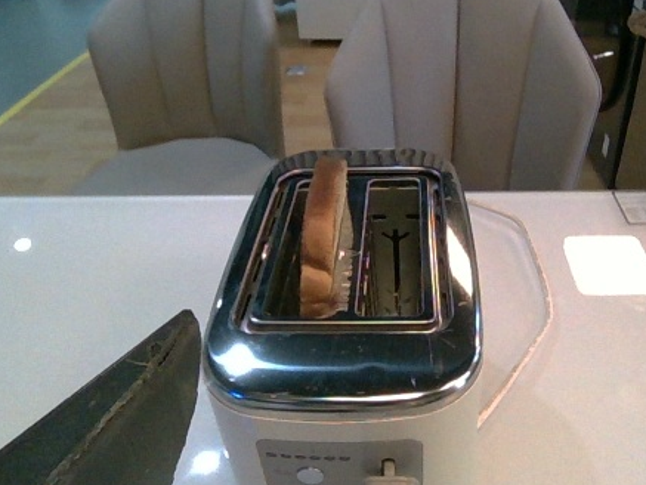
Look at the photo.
Pointing the fingers straight at the toaster near x=351, y=435 calls for a shift of 0.029 m to the left and 0.170 m down.
The along-axis distance from the fingertips to the toaster near x=351, y=435 works out to 0.114 m.
The left-right offset of the bread near x=323, y=232 with respect to the end effector is 0.049 m to the left.
The approach depth from the fingertips to the bread near x=323, y=232 is about 0.207 m.
